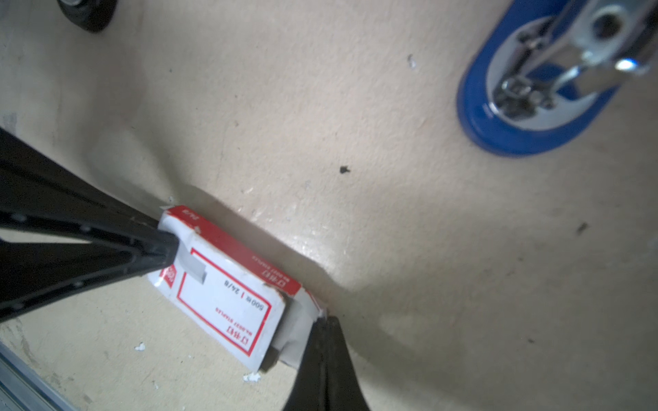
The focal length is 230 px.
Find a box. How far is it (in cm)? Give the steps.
Position in the image: (243, 300)
Edges: (204, 329), (255, 254)
Size in the image = sqrt((255 - 204)**2 + (329 - 254)**2) = 91 px
Physical size ~ 4.1 cm
Distance from the camera = focal length * physical size / size in the image = 230 * 4.1 / 91 = 10.4 cm
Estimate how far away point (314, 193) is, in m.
0.101
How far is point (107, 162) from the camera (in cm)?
13.6
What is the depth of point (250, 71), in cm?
10.3
